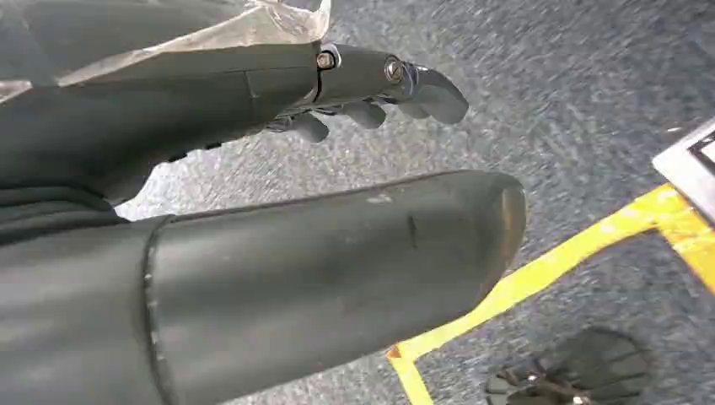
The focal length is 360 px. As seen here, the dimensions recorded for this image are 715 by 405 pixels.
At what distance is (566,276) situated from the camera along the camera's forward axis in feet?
1.656

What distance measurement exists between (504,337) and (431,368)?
0.459 ft

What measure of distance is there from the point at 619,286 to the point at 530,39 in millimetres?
377

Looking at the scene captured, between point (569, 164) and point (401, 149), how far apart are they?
269 millimetres

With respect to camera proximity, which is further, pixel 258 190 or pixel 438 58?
pixel 258 190

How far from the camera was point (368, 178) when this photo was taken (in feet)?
2.248

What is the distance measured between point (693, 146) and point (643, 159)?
49 millimetres

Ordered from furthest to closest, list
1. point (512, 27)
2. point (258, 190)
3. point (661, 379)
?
point (258, 190) → point (512, 27) → point (661, 379)

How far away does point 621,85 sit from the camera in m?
0.480

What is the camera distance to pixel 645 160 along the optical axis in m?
0.460

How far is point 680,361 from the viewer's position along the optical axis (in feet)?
1.400

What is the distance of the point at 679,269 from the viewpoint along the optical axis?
436 mm

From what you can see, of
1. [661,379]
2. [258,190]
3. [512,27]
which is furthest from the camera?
[258,190]

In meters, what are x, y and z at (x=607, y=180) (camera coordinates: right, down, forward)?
(0.328, -0.033, 0.482)

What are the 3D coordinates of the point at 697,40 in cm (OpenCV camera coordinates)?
(41.3, -20.3, 44.2)

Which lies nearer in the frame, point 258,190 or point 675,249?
point 675,249

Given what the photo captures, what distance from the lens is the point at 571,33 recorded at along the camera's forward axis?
518 mm

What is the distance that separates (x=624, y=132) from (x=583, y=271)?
19.3cm

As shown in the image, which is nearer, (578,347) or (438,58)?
(578,347)

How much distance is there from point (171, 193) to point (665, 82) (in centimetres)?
111.6

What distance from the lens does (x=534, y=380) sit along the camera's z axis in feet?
1.590

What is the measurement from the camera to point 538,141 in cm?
53.3

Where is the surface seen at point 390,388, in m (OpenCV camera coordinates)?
(0.048, 0.330, 0.644)
